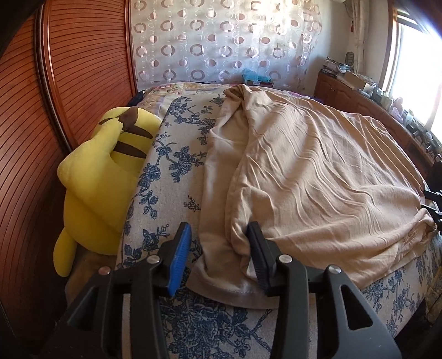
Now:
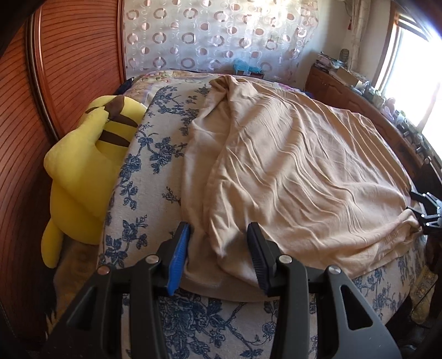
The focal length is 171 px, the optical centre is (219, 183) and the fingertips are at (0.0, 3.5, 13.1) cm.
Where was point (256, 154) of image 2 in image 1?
[276, 161]
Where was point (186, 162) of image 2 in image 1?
[207, 170]
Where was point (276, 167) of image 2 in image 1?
[297, 173]
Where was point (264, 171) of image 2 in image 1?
[285, 177]
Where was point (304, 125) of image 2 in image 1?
[319, 130]
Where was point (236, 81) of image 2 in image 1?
[250, 90]
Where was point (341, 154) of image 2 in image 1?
[357, 158]
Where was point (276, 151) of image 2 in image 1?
[295, 157]
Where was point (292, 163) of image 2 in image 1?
[312, 168]
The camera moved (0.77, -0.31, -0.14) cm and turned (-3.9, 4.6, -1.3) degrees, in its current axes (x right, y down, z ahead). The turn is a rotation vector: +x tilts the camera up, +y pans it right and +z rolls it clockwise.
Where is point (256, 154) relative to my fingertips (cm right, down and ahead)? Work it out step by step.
Same point in image 1: (276, 161)
Lens distortion: small
Corrected for the turn = (276, 161) rotated by (3.9, -4.6, 1.3) degrees = (262, 151)
Shift in x = 262 - 256 = 6 px, too small to triangulate
Estimated depth ≈ 16.0 cm
Right of the camera ≈ 3.6 cm
Down from the camera ≈ -2.8 cm
Offset = (right, down, depth) - fingertips = (3.6, -2.8, 16.0) - (0.0, 3.5, 13.1) = (3.6, -6.3, 2.9) cm
Would the fingertips close on that exact spot? no
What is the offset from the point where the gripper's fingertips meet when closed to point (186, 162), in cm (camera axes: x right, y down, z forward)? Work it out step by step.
Same point in image 1: (207, 170)
Lens distortion: small
Corrected for the turn = (207, 170) rotated by (3.9, -4.6, 1.3) degrees = (193, 158)
Shift in x = 193 - 186 = 7 px, too small to triangulate
Estimated depth ≈ 15.9 cm
Right of the camera = (x - centre x) × depth / focal length = (186 - 219) × 15.9 / 171 = -3.1 cm
Down from the camera = (y - centre y) × depth / focal length = (162 - 183) × 15.9 / 171 = -2.0 cm
Offset = (right, down, depth) - fingertips = (-3.1, -2.0, 15.9) - (0.0, 3.5, 13.1) = (-3.1, -5.5, 2.8) cm
Would the fingertips close on that exact spot? no
